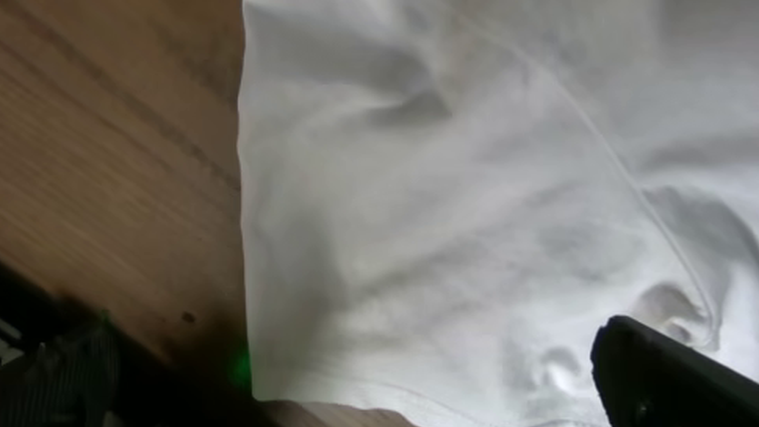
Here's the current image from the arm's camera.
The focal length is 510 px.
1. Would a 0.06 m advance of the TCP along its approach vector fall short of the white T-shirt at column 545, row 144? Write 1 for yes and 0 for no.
1
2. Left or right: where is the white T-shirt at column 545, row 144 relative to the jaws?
Right!
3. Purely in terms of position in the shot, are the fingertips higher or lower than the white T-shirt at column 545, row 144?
Lower
